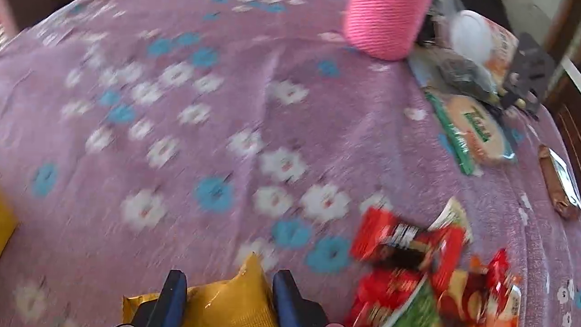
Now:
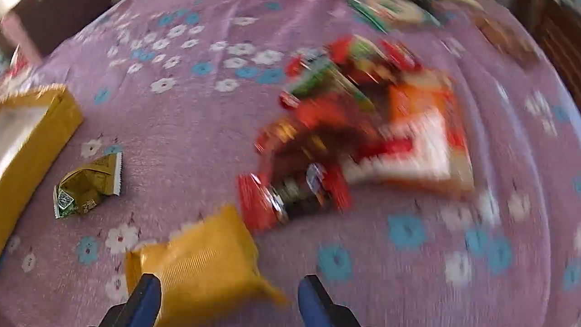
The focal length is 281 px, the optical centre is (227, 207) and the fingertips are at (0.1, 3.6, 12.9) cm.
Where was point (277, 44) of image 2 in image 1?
[342, 171]
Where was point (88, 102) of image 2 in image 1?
[25, 184]
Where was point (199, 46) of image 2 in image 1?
[212, 128]
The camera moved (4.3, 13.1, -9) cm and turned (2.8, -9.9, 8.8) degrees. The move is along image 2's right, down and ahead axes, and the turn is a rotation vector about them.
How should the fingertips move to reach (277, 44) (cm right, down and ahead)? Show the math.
Same point in image 1: (342, 171)
Lens distortion: noticeable, but triangulation still works here
Without the rotation = (342, 171) rotated by (-2.8, 9.9, -8.8) degrees = (396, 160)
Shift in x = 396 − 277 = 119 px
Pixels from centre = 396 − 227 = 169 px
Depth = (focal length × move right − pixels from centre × move ahead) / shift = (281 × 4.3 − 169 × (-9)) / 119 = (1208.3 − (-1521)) / 119 = 2729.3 / 119 = 22.9 cm
Right of the camera ≈ 4.7 cm
Down from the camera ≈ -15.3 cm
Offset = (right, down, depth) − fingertips = (4.7, -15.3, 22.9) − (0.1, 3.6, 12.9) = (4.6, -18.9, 10.0) cm
Would closing now pinch that exact spot? no
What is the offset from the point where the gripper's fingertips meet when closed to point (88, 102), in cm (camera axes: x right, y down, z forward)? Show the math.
Same point in image 1: (25, 184)
Lens distortion: too large to triangulate
Estimated depth ≈ 27.0 cm
Right of the camera ≈ -15.5 cm
Down from the camera ≈ -11.7 cm
Offset = (right, down, depth) − fingertips = (-15.5, -11.7, 27.0) − (0.1, 3.6, 12.9) = (-15.6, -15.3, 14.1) cm
Would closing now pinch that exact spot? no
